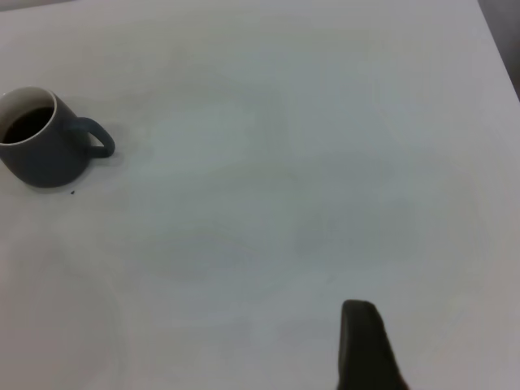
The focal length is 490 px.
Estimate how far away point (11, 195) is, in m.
0.57
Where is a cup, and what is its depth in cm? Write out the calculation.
Position in the image: (41, 158)
Edges: (20, 179), (69, 107)
Size in the image = sqrt((69 - 20)^2 + (179 - 107)^2) = 87 px
Actual size ≈ 9.6 cm
Depth = focal length * actual size / size in the image = 490 * 9.6 / 87 = 54.1 cm
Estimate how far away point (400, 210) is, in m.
0.52
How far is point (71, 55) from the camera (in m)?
0.68
